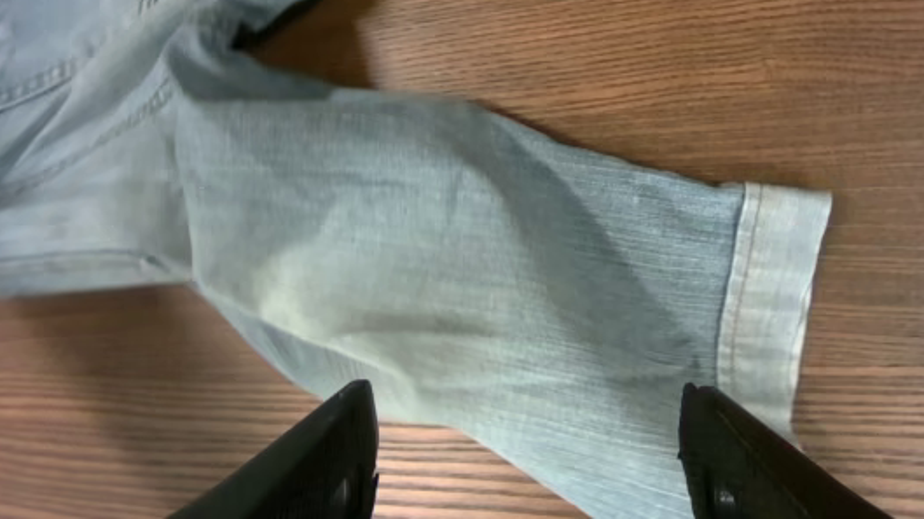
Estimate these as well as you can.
Relative to the end effector, the denim falls on the left.
Along where the gripper points, the separation between its tips and the denim is 16 centimeters.
